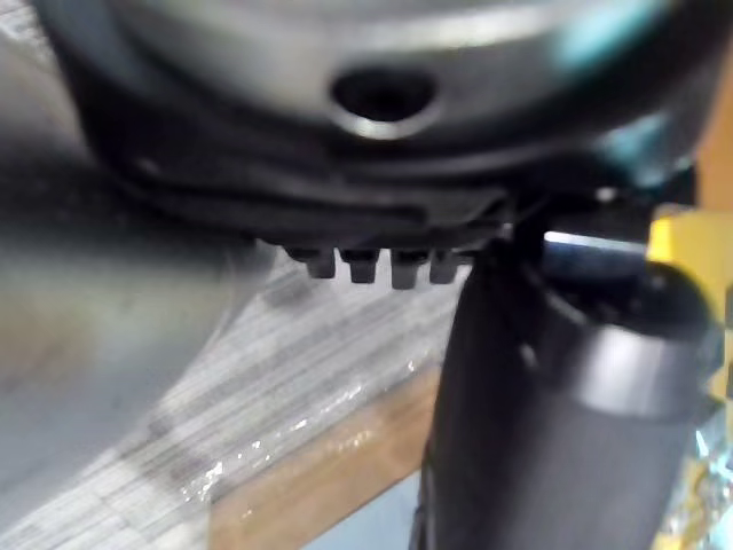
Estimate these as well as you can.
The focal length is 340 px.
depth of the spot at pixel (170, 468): 30 in
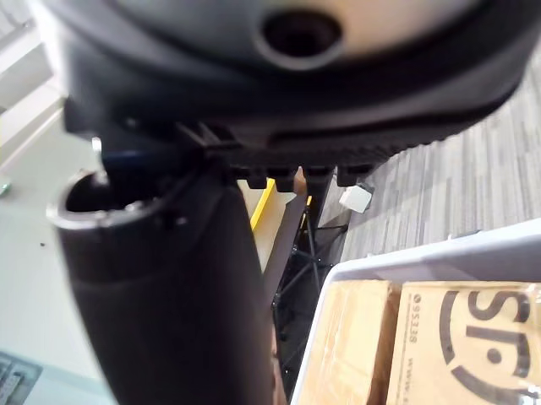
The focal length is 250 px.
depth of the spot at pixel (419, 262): 9 in
